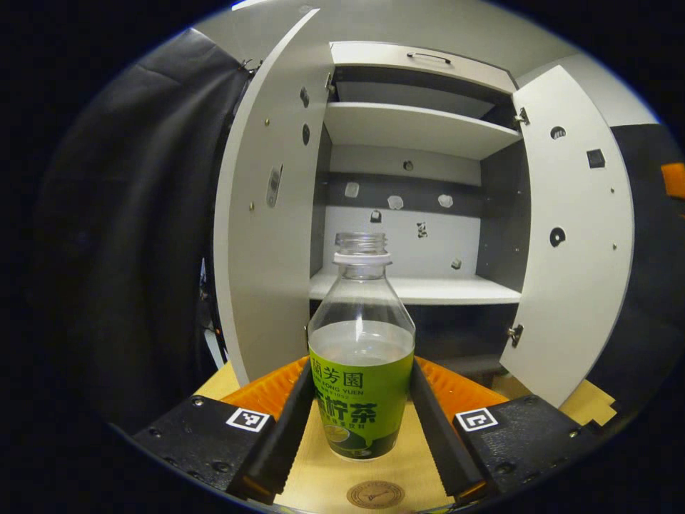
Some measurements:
Pixel (288, 312) is farther from the camera than pixel (356, 425) by 203 mm.
From where the picture was taken, pixel (378, 325) is about 108 mm away.
The camera sees pixel (394, 320) at a depth of 111 mm.
Comparing how far pixel (289, 205) and pixel (461, 149) are from the camera, the farther is pixel (461, 149).
The z-distance from the camera to pixel (294, 192) is 291 mm.
Pixel (294, 192) and pixel (289, 205) are 25 mm apart.
The real-world distance between pixel (394, 320) and pixel (356, 425) is approximately 79 mm.
